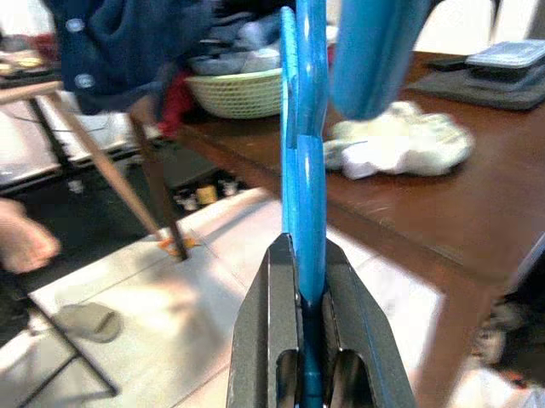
Question: Is the spot at pixel (251, 43) out past 100 centimeters from the camera? Reply YES or NO.
Answer: NO

Question: Is the spot at pixel (222, 47) out past 30 centimeters from the camera? Reply YES or NO.
Answer: YES

Question: Is the spot at pixel (353, 195) out past 20 centimeters from the camera? Reply YES or NO.
Answer: YES

